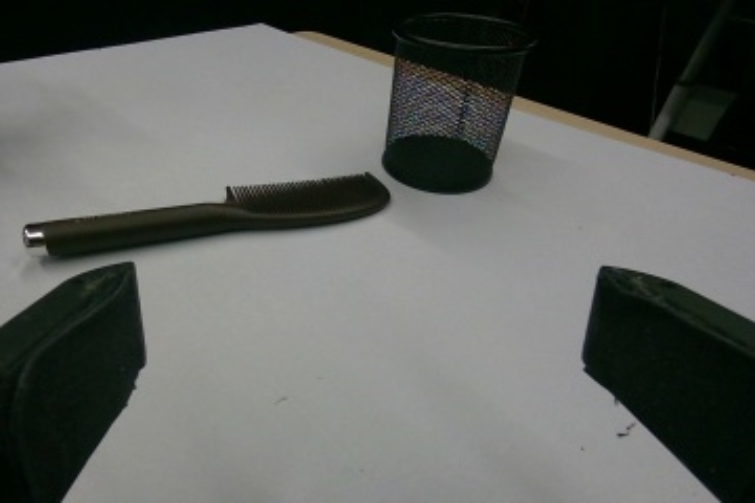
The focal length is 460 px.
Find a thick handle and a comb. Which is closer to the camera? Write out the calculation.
Thick handle: at (78, 235), depth ≈ 24.3 cm
Comb: at (292, 204), depth ≈ 29.1 cm
Compare the depths: 24.3 < 29.1
Closer: thick handle
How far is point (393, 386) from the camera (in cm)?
19.6
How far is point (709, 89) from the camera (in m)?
1.320
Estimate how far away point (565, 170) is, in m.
0.351
